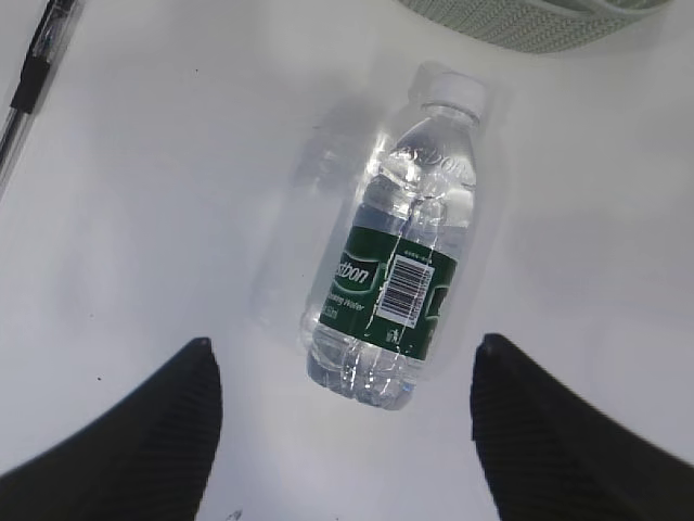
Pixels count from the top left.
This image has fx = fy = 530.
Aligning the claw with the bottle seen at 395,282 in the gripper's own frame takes 2.7 cm to the right and 5.2 cm down.
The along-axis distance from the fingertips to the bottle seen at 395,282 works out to 12.5 cm.
